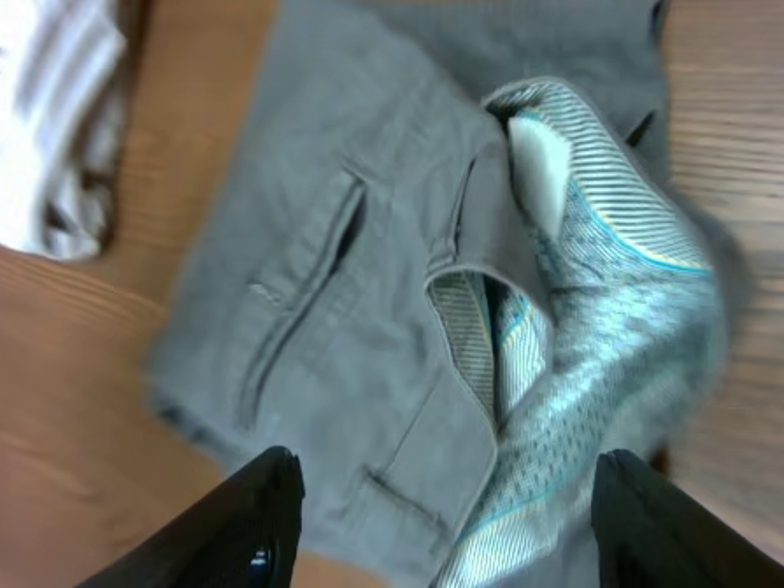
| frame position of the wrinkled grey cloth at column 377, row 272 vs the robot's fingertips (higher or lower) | higher |
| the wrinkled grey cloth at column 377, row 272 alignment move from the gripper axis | left 1.1 inches and down 0.9 inches |
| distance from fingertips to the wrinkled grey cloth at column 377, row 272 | 5.4 inches |
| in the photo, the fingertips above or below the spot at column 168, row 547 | above |
